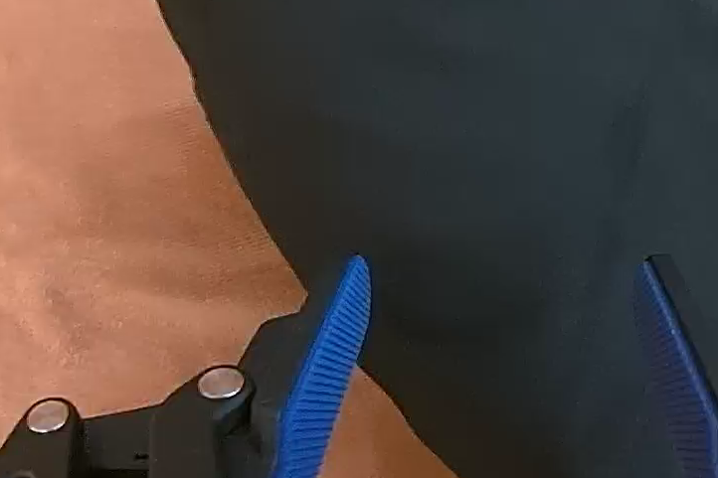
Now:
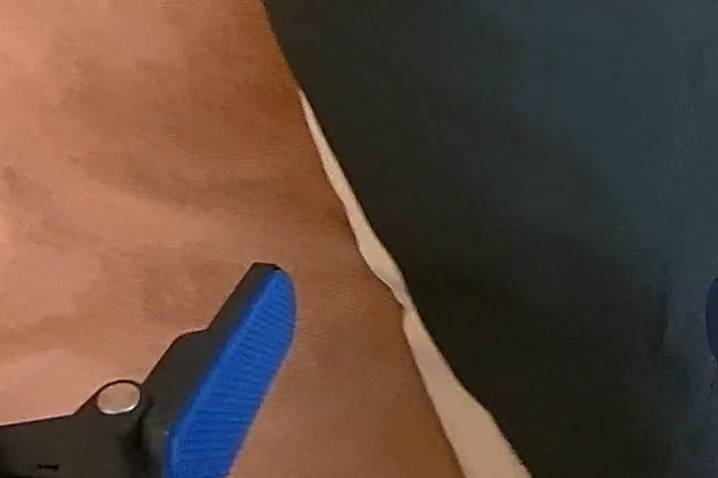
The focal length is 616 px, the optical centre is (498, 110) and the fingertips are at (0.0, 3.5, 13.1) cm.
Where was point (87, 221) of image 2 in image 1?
[123, 323]
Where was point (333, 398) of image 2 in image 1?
[355, 447]
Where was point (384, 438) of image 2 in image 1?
out of view
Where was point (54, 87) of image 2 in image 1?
[78, 212]
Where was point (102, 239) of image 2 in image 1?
[139, 337]
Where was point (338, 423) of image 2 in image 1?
[362, 469]
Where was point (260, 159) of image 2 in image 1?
[263, 247]
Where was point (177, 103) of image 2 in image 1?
[187, 209]
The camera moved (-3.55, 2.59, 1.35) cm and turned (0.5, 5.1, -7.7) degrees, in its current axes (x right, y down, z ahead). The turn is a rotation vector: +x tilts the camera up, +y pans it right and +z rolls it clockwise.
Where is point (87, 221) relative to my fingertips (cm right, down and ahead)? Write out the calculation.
Same point in image 1: (123, 323)
Lens distortion: too large to triangulate
Estimated depth ≈ 16.2 cm
Right of the camera ≈ -13.1 cm
Down from the camera ≈ 3.5 cm
From the fingertips = (right, down, depth) - fingertips = (-13.1, 3.5, 16.2) - (0.0, 3.5, 13.1) = (-13.1, 0.0, 3.1) cm
Between the fingers? no
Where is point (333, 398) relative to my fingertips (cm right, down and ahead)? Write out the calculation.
Same point in image 1: (355, 447)
Lens distortion: too large to triangulate
Estimated depth ≈ 19.4 cm
Right of the camera ≈ -5.8 cm
Down from the camera ≈ 10.1 cm
From the fingertips = (right, down, depth) - fingertips = (-5.8, 10.1, 19.4) - (0.0, 3.5, 13.1) = (-5.8, 6.6, 6.3) cm
Between the fingers? no
